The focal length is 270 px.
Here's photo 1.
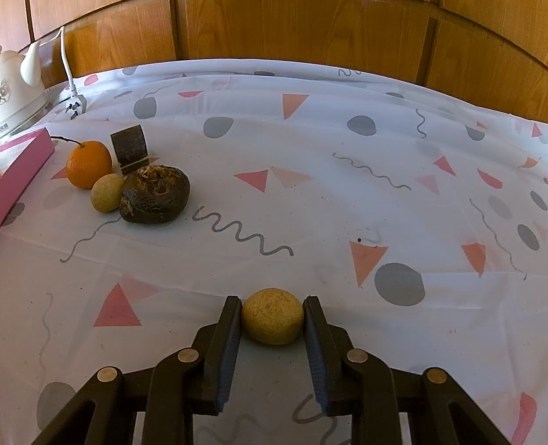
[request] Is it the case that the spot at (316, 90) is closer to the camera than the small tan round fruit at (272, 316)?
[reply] No.
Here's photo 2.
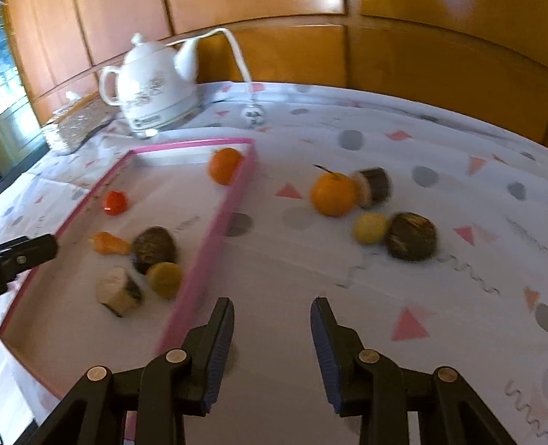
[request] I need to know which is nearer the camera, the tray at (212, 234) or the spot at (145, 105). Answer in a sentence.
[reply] In this photo, of the tray at (212, 234) and the spot at (145, 105), the one closer to the camera is the tray at (212, 234).
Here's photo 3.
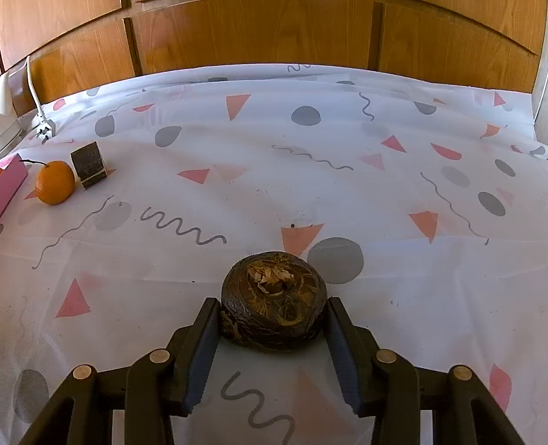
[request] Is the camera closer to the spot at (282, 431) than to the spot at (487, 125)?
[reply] Yes.
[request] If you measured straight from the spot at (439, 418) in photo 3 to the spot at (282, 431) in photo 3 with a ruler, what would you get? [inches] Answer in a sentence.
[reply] The distance from the spot at (439, 418) in photo 3 to the spot at (282, 431) in photo 3 is 2.3 inches.
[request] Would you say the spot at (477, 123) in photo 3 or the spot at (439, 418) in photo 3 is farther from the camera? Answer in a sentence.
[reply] From the camera's viewpoint, the farther of the spot at (477, 123) in photo 3 and the spot at (439, 418) in photo 3 is the spot at (477, 123) in photo 3.
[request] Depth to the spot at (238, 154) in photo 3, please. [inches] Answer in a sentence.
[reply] From where the picture was taken, the spot at (238, 154) in photo 3 is about 8.6 inches away.
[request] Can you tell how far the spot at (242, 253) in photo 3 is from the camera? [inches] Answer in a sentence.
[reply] The depth at the spot at (242, 253) in photo 3 is 5.8 inches.
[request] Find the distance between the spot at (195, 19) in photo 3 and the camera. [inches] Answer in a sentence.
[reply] The camera is separated from the spot at (195, 19) in photo 3 by 12.3 inches.
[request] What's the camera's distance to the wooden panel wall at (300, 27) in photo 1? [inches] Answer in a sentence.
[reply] The camera is separated from the wooden panel wall at (300, 27) in photo 1 by 12.4 inches.
